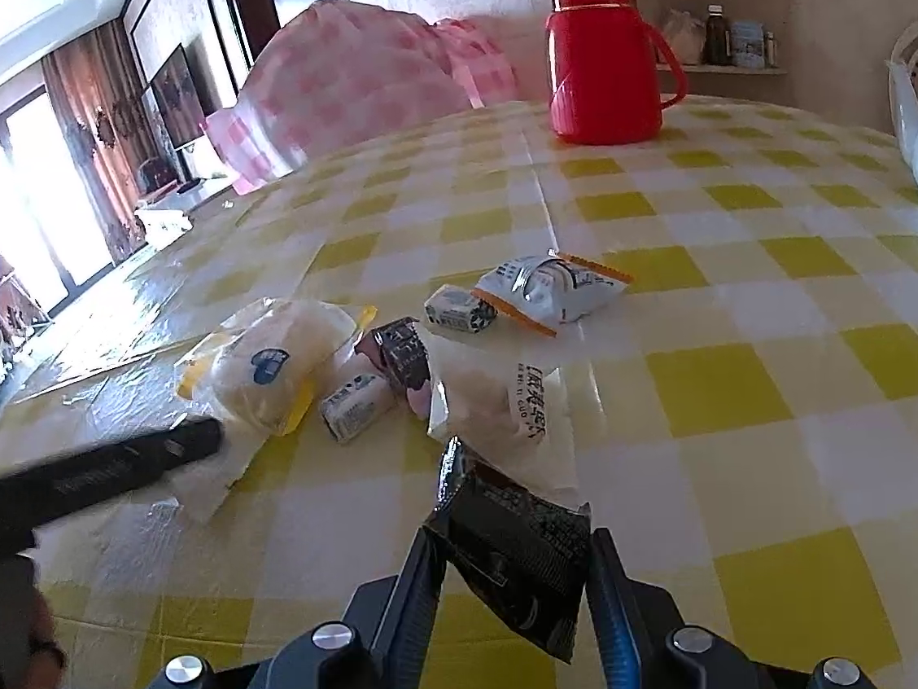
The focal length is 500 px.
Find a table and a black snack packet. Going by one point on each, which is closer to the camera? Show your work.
Table: pixel (836, 384), depth: about 20.1 cm
Black snack packet: pixel (510, 555), depth: about 10.8 cm
Comparison: 10.8 < 20.1
Answer: black snack packet
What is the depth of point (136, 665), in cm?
14.8
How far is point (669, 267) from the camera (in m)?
0.29
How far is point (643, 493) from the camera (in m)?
0.18
